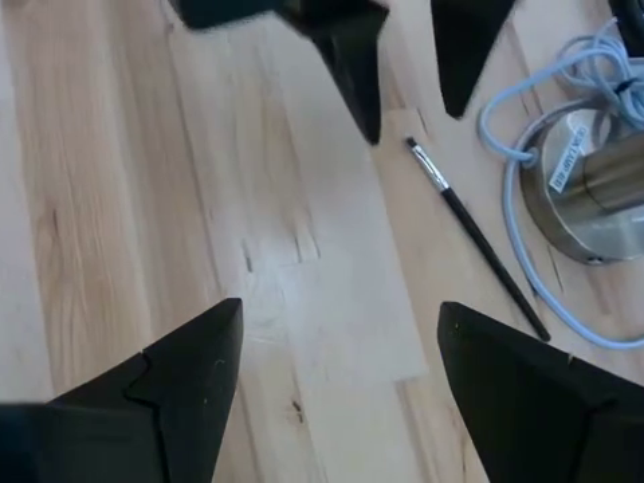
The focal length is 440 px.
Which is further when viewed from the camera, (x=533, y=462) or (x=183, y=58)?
(x=183, y=58)

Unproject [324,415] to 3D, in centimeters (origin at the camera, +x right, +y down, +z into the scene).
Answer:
(0.1, 8.4, 21.1)

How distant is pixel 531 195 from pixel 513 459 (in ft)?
0.723

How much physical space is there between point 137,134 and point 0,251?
0.082m

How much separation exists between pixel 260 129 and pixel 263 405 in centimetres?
14.1

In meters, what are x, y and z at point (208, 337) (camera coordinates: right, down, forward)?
(-0.021, 0.018, 0.080)

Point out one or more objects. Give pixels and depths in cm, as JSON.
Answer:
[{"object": "brush", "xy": [476, 242], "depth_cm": 25.6}]

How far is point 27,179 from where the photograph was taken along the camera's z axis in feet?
0.636

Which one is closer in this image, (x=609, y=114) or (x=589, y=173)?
(x=589, y=173)

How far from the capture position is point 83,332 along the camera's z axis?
0.188m

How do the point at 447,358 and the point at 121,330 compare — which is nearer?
the point at 447,358

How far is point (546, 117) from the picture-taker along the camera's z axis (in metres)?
0.291

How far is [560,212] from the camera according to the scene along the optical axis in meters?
0.258

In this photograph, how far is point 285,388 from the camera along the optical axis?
208 millimetres

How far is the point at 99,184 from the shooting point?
203 millimetres

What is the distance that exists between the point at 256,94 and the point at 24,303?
153 mm

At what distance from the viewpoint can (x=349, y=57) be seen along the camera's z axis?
169 mm

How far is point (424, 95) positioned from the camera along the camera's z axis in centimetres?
27.0
